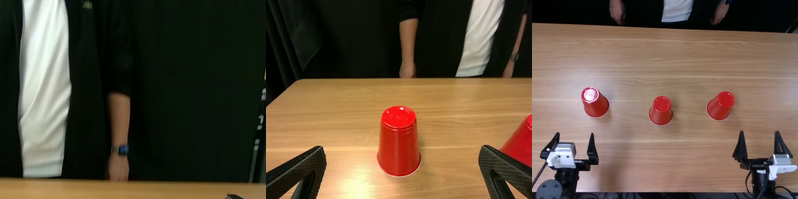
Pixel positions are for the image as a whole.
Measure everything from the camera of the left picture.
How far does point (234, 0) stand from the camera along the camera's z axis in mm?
938

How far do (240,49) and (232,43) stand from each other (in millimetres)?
44

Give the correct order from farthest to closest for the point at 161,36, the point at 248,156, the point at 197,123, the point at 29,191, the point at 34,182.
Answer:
the point at 248,156 > the point at 197,123 > the point at 161,36 > the point at 34,182 > the point at 29,191

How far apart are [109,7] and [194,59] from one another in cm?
40.3

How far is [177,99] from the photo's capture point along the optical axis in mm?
973

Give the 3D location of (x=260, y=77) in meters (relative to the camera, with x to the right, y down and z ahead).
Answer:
(0.503, -0.083, 1.039)

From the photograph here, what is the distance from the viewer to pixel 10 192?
576mm

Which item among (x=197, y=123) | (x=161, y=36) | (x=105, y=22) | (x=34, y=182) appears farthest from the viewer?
(x=197, y=123)

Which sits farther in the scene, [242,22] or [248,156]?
[248,156]

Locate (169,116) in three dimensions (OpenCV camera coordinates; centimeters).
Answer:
(14.1, 6.7, 97.7)

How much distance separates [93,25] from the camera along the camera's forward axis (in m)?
0.678

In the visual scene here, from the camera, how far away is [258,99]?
1.054 metres

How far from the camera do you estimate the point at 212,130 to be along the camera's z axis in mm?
1032

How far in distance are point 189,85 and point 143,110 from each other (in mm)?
201

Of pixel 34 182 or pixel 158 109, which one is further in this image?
pixel 158 109

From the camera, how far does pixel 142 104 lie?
0.938m

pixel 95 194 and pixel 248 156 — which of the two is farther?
pixel 248 156

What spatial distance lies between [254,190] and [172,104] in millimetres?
414

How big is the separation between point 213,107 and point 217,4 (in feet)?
1.249

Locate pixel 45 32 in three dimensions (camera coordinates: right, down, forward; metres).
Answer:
(-0.233, -0.180, 0.640)

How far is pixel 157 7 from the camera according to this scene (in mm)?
880

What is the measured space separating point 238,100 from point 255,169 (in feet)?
1.637

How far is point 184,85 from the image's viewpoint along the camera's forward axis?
969 millimetres
